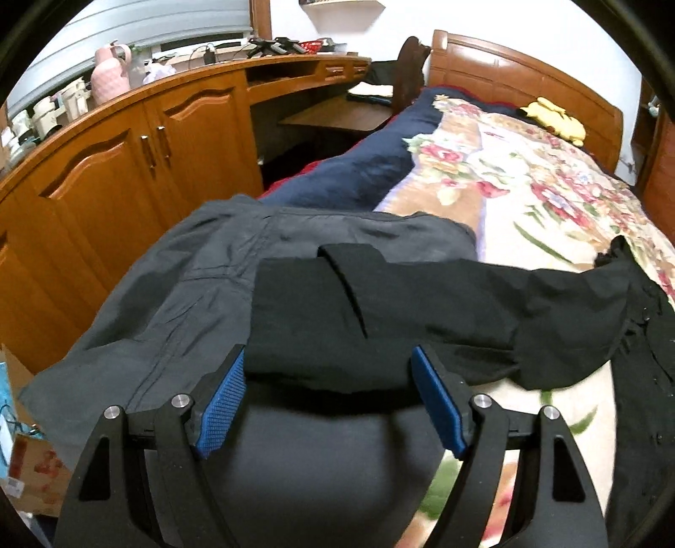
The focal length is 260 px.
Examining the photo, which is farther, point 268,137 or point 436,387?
point 268,137

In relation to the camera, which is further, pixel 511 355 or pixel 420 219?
pixel 420 219

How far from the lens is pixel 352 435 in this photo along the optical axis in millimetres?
108

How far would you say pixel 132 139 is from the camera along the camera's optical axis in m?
0.393

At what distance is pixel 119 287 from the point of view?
0.139 metres

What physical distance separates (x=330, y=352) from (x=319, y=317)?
2.5 cm

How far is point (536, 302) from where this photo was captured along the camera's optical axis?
0.176 m

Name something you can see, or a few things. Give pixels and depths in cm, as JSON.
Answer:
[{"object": "wooden cabinet", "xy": [127, 168], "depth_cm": 41.5}, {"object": "grey garment", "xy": [203, 269], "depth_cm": 16.6}]

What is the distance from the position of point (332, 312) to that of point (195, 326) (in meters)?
0.079

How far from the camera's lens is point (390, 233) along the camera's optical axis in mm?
192

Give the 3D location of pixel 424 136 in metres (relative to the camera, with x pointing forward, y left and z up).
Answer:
(0.547, -0.237, 0.368)

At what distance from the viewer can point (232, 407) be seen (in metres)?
0.086

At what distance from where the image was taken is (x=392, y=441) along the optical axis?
0.105 meters

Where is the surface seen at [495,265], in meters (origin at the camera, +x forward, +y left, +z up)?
(0.190, -0.141, 0.015)

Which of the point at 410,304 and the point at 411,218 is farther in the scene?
the point at 411,218

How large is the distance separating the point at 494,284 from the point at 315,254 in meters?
0.144

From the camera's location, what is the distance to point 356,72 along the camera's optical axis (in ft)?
3.716

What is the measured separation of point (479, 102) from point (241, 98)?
1.157 meters
